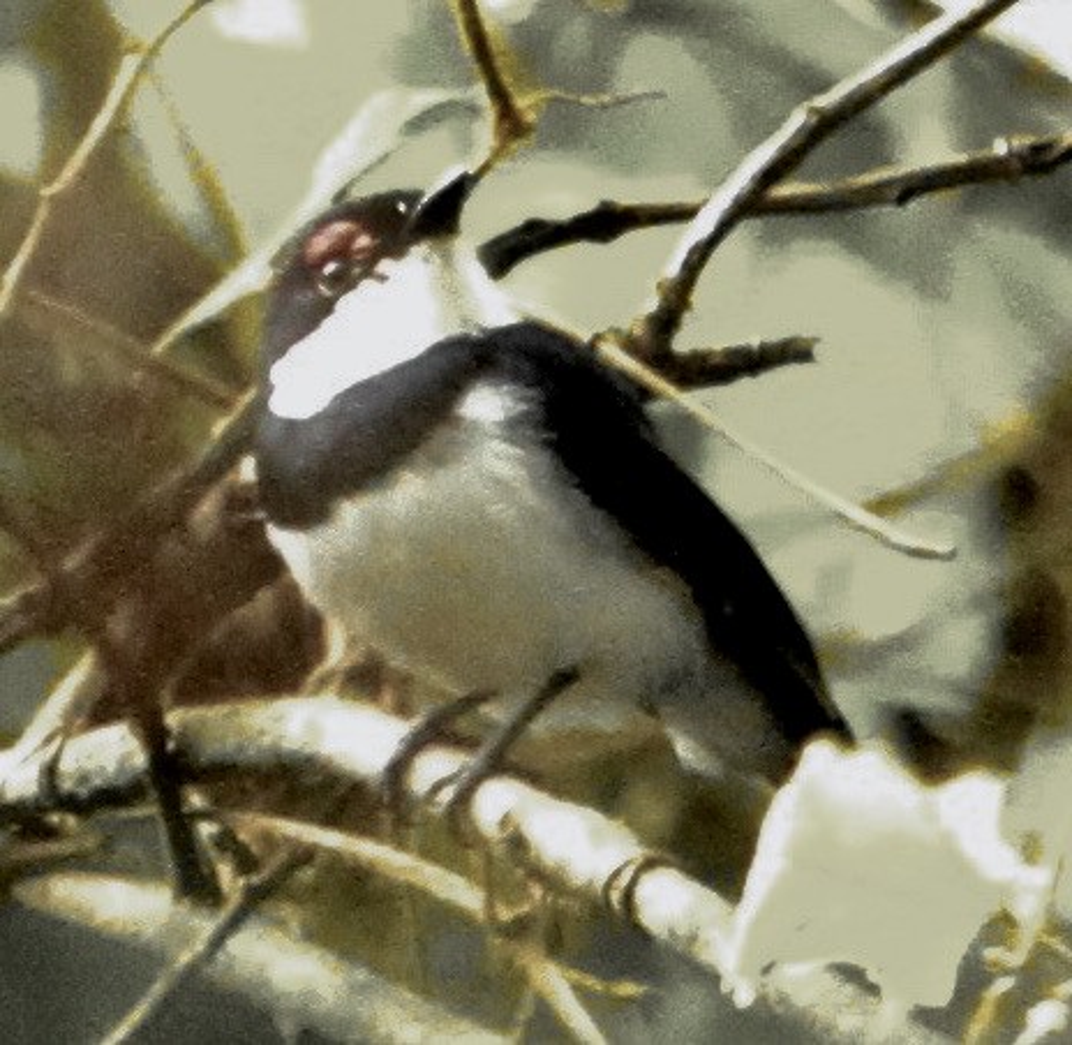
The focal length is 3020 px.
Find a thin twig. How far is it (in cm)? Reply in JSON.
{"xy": [772, 461], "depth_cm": 32.8}
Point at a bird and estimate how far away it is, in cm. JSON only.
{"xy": [509, 500], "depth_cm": 32.9}
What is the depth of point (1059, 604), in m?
0.334
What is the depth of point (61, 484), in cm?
32.5
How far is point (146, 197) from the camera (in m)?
0.328
